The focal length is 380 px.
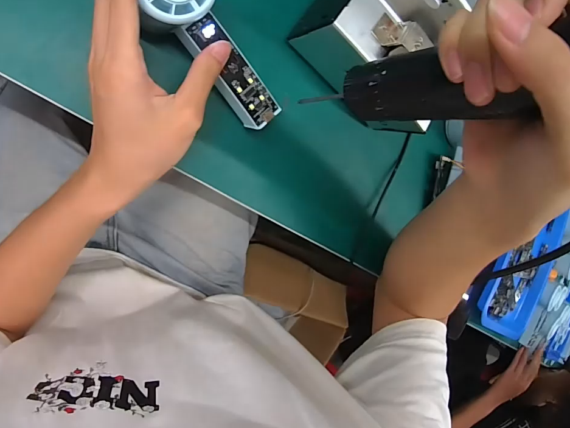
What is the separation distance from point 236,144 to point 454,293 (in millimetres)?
231

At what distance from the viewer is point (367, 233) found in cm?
39.9

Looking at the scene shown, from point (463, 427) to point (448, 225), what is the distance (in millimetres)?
761

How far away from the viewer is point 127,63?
0.19 m

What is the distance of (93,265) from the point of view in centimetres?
38.0

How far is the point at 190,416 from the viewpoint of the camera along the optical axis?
9.04 inches

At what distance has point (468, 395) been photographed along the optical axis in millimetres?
729

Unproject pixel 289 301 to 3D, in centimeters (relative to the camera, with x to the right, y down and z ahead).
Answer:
(1.7, 20.8, 87.9)

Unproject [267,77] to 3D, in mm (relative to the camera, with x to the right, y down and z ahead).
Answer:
(-13, -117, 309)

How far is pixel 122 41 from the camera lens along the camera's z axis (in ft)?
0.60

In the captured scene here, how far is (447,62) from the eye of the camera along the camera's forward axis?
0.13m

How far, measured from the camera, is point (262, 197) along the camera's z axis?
0.33m

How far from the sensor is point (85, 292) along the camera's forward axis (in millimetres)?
358

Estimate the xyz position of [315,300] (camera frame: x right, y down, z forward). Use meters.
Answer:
(0.084, 0.216, 0.929)
